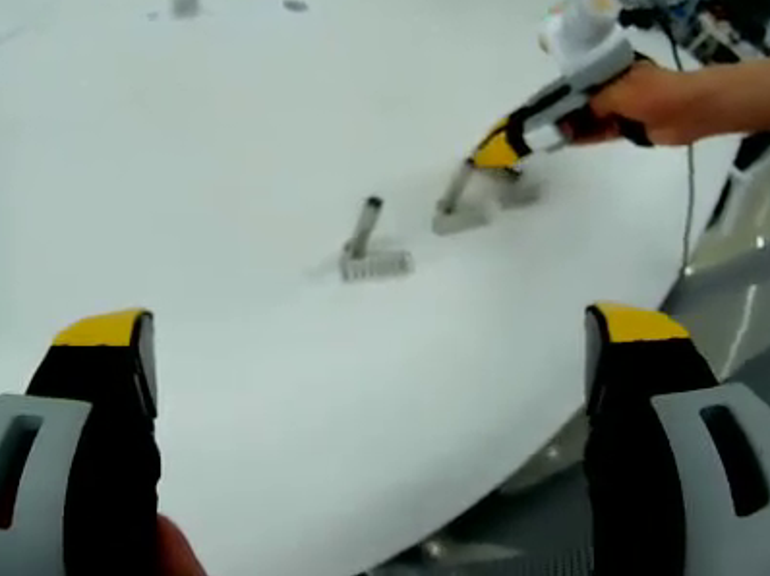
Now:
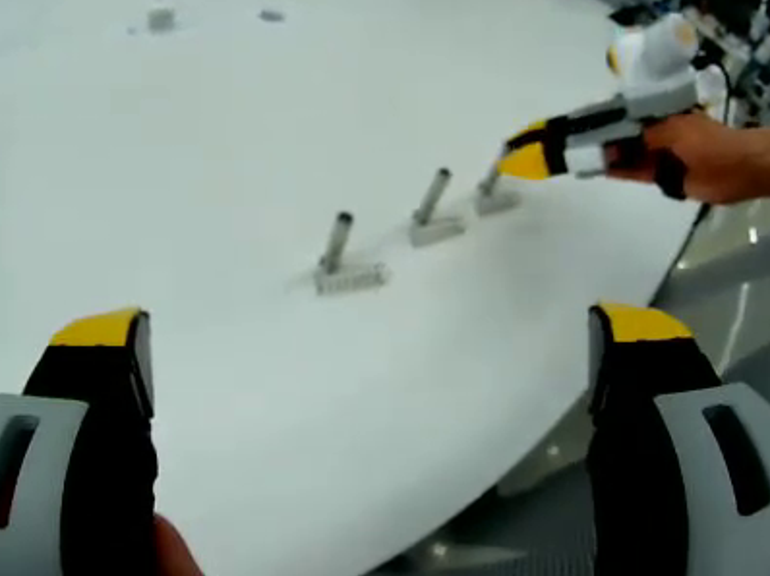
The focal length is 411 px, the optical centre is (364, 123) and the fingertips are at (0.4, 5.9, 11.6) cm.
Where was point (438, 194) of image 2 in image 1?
[463, 183]
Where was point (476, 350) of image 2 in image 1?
[496, 340]
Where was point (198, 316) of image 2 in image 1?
[216, 305]
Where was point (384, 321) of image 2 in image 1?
[405, 311]
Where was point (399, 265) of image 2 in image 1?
[423, 254]
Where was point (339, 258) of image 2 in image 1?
[365, 244]
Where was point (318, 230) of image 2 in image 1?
[343, 217]
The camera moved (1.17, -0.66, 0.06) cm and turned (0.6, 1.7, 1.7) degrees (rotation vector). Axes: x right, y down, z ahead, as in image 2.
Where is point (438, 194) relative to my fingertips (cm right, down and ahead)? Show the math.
Match in image 1: (463, 183)
Lens distortion: too large to triangulate
Depth by eye: about 32.6 cm
Right of the camera = (x - centre x) * depth / focal length = (438 - 364) * 32.6 / 411 = 5.9 cm
Down from the camera = (y - centre y) * depth / focal length = (194 - 123) * 32.6 / 411 = 5.6 cm
Offset = (right, down, depth) - fingertips = (5.9, 5.6, 32.6) - (0.4, 5.9, 11.6) = (5.5, -0.3, 21.0) cm
Between the fingers? no
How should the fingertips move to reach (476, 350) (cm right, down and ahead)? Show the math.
Match in image 1: (496, 340)
Lens distortion: too large to triangulate
Depth by eye: about 25.9 cm
Right of the camera: about 8.2 cm
Down from the camera: about 16.6 cm
Offset = (right, down, depth) - fingertips = (8.2, 16.6, 25.9) - (0.4, 5.9, 11.6) = (7.8, 10.7, 14.3) cm
Between the fingers? no
